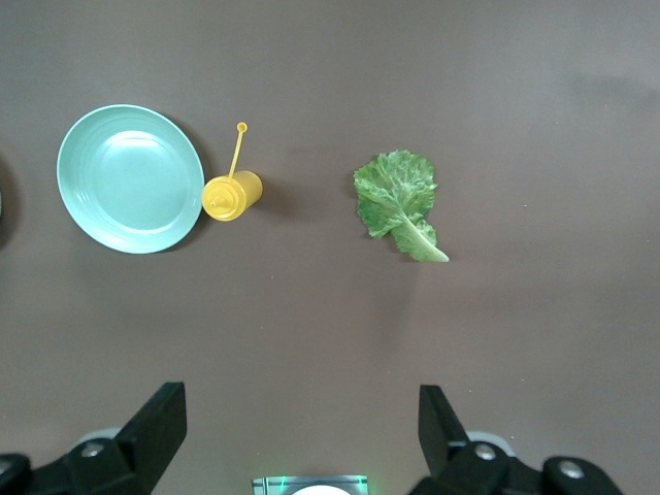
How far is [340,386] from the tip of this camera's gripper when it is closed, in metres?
0.500

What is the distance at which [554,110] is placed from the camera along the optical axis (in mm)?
538

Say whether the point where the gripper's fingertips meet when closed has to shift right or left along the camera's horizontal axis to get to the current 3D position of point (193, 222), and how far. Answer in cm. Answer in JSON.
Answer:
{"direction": "left", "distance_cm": 18.0}

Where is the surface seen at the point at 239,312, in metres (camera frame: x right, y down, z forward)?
(-0.141, 0.097, 0.607)

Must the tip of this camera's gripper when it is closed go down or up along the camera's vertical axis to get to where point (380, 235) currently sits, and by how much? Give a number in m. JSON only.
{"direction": "up", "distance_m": 0.079}

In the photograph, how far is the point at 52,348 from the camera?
62.2 centimetres

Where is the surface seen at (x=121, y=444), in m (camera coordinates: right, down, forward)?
(-0.060, 0.056, 0.113)

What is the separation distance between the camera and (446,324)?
24.11 inches

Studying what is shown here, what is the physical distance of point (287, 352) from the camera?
623mm

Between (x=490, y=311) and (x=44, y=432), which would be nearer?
(x=490, y=311)

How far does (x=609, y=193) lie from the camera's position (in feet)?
1.853

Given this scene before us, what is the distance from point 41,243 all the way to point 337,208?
1.438ft

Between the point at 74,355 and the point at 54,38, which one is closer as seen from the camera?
the point at 54,38

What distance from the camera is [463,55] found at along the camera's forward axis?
1.711 feet

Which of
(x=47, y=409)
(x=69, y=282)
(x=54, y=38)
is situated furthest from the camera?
(x=47, y=409)

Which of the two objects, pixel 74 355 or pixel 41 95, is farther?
pixel 74 355

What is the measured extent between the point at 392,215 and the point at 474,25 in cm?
26.7

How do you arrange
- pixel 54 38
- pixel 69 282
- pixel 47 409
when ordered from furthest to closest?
pixel 47 409 → pixel 69 282 → pixel 54 38

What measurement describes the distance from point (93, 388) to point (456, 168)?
0.658 meters

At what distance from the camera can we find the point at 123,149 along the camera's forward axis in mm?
543

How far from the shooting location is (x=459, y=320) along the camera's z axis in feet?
2.005

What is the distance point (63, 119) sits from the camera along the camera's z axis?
54.0 centimetres

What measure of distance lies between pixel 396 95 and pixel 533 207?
0.831 ft

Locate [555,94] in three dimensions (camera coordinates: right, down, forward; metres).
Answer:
(0.300, -0.209, 0.533)

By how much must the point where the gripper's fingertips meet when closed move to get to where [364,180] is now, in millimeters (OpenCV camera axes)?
(54, -153, 381)

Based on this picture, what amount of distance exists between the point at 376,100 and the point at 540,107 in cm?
22.3

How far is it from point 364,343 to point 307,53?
1.392ft
